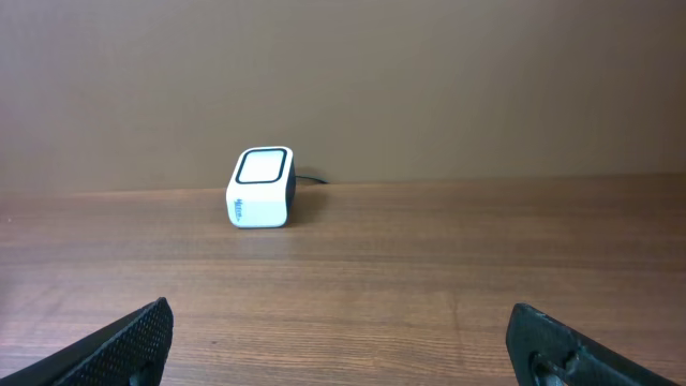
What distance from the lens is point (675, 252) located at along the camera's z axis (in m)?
0.39

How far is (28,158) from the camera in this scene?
69.0 centimetres

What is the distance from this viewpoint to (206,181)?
66.9 cm

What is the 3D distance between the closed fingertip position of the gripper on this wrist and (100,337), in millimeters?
55

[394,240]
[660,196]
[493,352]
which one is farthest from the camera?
[660,196]

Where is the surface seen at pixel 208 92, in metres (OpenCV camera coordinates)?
(-0.225, -0.170, 0.593)

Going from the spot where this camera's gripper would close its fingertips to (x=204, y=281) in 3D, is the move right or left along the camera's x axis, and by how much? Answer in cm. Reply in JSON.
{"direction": "left", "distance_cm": 16.1}

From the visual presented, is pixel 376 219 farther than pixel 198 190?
No

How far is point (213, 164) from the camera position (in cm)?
65.2

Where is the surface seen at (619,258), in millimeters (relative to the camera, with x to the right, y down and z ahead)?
(316, 76, 389)

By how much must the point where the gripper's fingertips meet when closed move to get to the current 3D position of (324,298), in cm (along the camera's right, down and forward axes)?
(-1.6, 7.9, 27.6)

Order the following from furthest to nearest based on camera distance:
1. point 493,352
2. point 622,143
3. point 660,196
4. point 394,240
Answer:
point 622,143 → point 660,196 → point 394,240 → point 493,352

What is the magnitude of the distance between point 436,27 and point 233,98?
0.34 metres

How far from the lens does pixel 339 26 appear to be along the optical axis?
525 millimetres

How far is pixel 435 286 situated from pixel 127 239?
0.45m

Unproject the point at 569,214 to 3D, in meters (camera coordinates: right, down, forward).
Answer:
(0.320, 0.032, 0.480)

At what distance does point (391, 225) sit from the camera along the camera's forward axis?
1.613ft

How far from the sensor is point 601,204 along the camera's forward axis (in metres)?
0.50

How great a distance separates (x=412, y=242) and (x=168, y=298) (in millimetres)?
298

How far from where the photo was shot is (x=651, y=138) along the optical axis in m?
0.55

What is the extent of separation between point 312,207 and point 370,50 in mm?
261

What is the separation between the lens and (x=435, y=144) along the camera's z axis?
0.59m

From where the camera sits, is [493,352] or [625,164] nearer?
[493,352]

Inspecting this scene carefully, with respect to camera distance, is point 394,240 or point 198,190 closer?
point 394,240

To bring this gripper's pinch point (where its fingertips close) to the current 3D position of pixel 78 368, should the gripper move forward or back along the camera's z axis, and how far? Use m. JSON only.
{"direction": "back", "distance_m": 0.033}

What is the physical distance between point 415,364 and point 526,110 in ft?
1.46

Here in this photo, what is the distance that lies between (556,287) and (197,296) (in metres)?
0.39
